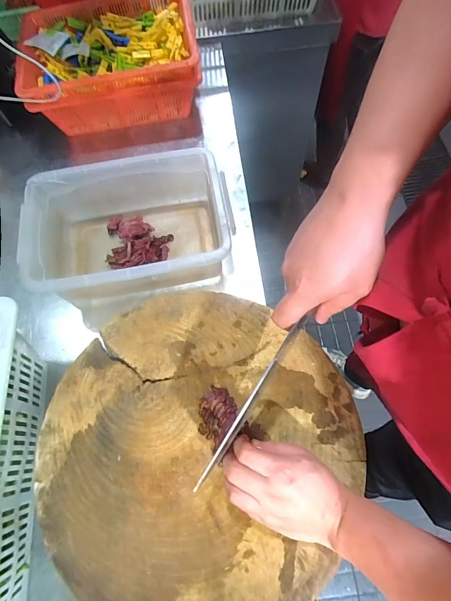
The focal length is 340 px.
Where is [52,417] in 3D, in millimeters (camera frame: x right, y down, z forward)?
(-232, 158, 451)

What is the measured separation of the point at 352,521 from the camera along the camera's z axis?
1.072 feet

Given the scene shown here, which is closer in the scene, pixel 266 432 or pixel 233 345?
pixel 266 432

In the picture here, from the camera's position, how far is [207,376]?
461 mm

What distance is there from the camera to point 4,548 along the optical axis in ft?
1.29

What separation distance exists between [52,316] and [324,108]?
1254 millimetres

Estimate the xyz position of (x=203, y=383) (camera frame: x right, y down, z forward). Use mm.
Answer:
(-30, 114, 458)

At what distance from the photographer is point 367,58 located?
105.2 cm

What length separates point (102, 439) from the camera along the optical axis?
43.6cm

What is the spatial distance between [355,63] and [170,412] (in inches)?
47.46

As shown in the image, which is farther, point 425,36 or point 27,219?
point 27,219

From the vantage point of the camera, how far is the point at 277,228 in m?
1.61

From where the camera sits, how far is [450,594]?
250 millimetres

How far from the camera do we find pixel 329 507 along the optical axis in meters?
0.34

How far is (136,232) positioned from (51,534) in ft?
1.55

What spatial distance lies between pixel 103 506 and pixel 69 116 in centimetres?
73.4

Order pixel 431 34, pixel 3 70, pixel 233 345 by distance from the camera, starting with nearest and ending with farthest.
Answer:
pixel 431 34, pixel 233 345, pixel 3 70

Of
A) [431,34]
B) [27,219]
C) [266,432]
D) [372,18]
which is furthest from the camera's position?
[372,18]

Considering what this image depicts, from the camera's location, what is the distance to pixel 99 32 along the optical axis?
741 millimetres

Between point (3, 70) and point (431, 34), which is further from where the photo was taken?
point (3, 70)

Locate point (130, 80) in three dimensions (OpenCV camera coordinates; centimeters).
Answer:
(-18.3, -42.2, 66.1)

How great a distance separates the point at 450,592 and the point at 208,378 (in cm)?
31.0

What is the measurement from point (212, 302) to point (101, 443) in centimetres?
23.9
